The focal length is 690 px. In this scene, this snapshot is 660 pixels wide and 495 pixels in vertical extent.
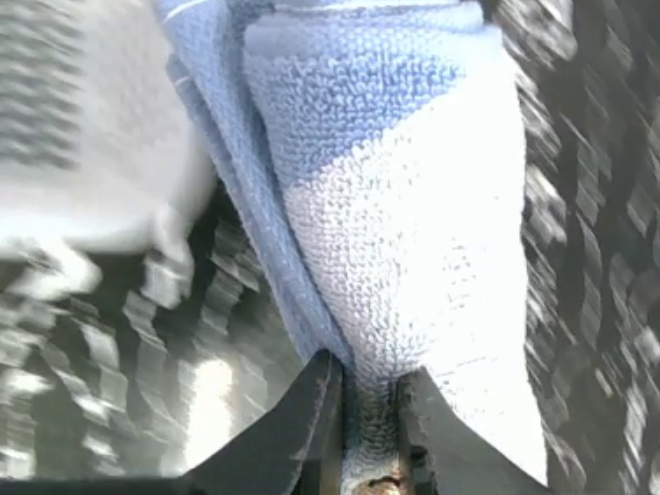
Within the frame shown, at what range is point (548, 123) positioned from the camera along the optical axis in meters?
0.468

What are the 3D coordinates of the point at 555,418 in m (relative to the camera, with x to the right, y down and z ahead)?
(0.155, 0.117, 0.454)

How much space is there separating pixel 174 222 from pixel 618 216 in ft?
1.032

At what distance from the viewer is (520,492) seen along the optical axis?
7.3 cm

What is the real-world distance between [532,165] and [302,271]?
1.197 ft

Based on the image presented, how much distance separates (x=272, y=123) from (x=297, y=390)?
46 mm

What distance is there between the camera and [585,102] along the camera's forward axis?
1.582 ft

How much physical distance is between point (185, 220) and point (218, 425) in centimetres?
11.2

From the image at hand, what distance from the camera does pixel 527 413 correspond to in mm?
143

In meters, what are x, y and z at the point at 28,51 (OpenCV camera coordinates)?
(-0.146, -0.095, 0.348)

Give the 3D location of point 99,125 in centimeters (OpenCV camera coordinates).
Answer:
(-11.7, -6.2, 36.0)

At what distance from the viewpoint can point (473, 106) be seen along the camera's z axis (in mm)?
117

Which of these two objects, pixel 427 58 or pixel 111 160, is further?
pixel 111 160

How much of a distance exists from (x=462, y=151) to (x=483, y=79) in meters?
0.013

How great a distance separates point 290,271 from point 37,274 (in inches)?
10.05

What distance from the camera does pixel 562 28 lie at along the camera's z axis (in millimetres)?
479

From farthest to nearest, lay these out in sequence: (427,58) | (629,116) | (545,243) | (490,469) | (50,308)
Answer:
(629,116), (545,243), (50,308), (427,58), (490,469)

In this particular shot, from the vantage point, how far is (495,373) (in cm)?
13.5

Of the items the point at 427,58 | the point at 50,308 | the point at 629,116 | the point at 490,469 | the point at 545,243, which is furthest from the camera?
the point at 629,116

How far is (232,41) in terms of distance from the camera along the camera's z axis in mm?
130

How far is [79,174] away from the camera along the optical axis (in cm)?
35.4

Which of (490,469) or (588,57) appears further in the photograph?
(588,57)

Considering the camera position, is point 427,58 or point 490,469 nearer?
point 490,469
